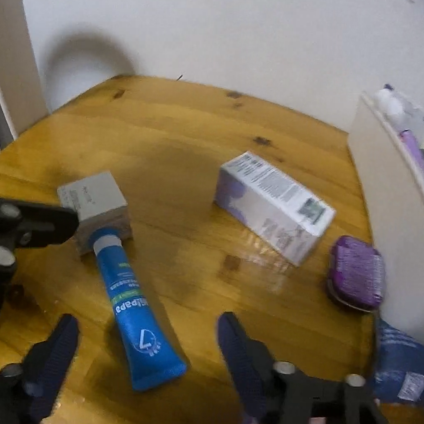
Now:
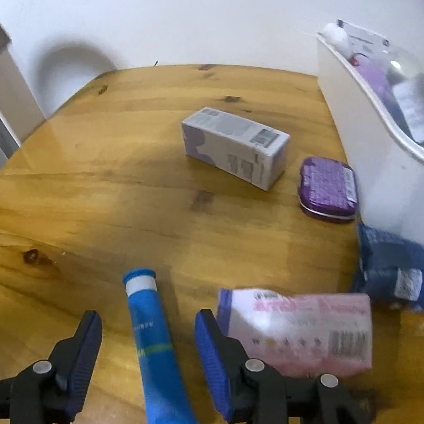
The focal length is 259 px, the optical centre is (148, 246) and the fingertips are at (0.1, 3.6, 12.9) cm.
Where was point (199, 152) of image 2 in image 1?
[230, 205]
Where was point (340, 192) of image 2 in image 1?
[368, 284]
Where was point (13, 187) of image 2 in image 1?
out of view
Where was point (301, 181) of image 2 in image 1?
[334, 264]
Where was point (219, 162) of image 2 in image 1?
[252, 222]
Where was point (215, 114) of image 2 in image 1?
[258, 165]
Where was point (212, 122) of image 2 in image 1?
[256, 176]
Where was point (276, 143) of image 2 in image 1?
[322, 221]
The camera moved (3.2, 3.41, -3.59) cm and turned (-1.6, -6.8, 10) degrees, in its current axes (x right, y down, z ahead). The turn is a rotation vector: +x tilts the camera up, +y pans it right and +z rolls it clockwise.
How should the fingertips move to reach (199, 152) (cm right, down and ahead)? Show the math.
Same point in image 1: (230, 205)
Lens distortion: small
With the camera's turn undone = (230, 205) rotated by (1.6, 6.8, -10) degrees = (256, 178)
Parallax in x = 256 − 199 = 57 px
Pixels from centre = 256 − 148 = 108 px
Depth = (focal length × move right − pixels from centre × move ahead) ÷ parallax = (259 × 3.2 − 108 × (-3.59)) ÷ 57 = (828.8 − (-387.72)) ÷ 57 = 1216.52 ÷ 57 = 21.3 cm
Right of the camera ≈ 4.5 cm
Down from the camera ≈ -8.2 cm
From the fingertips = (right, down, depth) − fingertips = (4.5, -8.2, 21.3) − (0.1, 3.6, 12.9) = (4.4, -11.8, 8.4) cm
Between the fingers? no
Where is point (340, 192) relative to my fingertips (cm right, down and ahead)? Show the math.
Same point in image 1: (368, 284)
Lens distortion: too large to triangulate
Depth by eye ≈ 15.0 cm
Right of the camera ≈ 14.2 cm
Down from the camera ≈ -4.0 cm
From the fingertips = (right, down, depth) − fingertips = (14.2, -4.0, 15.0) − (0.1, 3.6, 12.9) = (14.1, -7.6, 2.1) cm
Between the fingers? no
